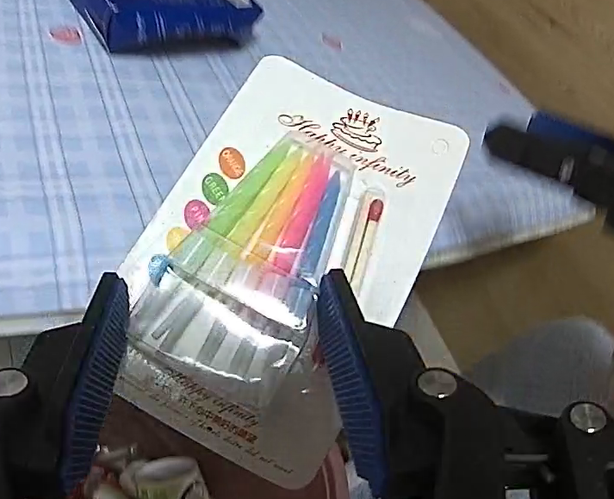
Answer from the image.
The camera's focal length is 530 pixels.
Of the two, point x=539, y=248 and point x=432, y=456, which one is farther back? point x=539, y=248
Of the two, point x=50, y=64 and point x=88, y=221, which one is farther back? point x=50, y=64
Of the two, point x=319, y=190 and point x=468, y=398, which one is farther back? point x=319, y=190
